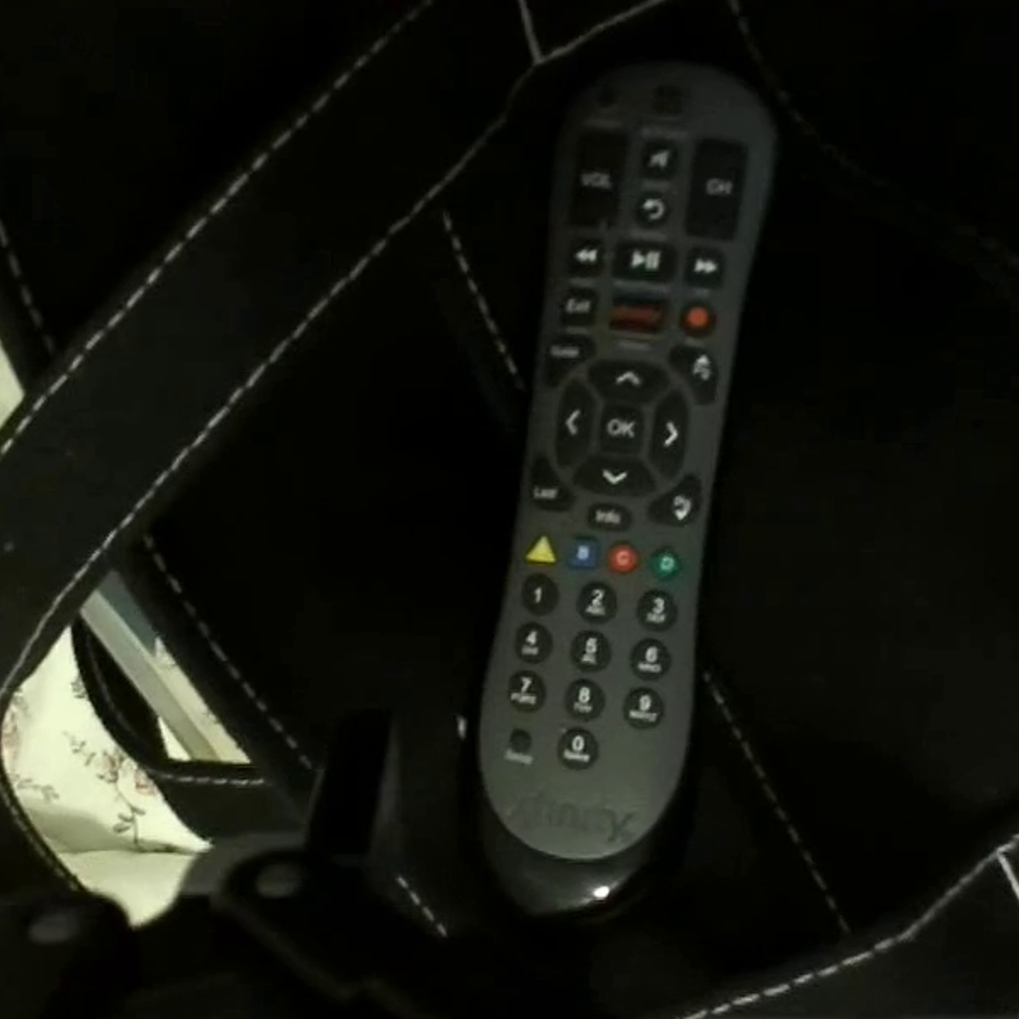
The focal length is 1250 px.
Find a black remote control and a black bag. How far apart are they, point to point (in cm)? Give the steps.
Black remote control: pixel (624, 457), depth ≈ 27.1 cm
Black bag: pixel (919, 508), depth ≈ 28.1 cm
Offset in the image plane ≈ 6.8 cm
Depth offset = 28.1 - 27.1 = 1.0 cm
Straight-line distance = √(offset in the image plane² + depth offset²) = √(6.8² + 1.0²) = 6.9 cm
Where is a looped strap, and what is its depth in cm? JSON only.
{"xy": [85, 466], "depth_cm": 24.3}
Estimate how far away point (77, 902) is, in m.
0.110
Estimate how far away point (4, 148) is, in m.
0.226
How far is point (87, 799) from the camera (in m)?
0.722
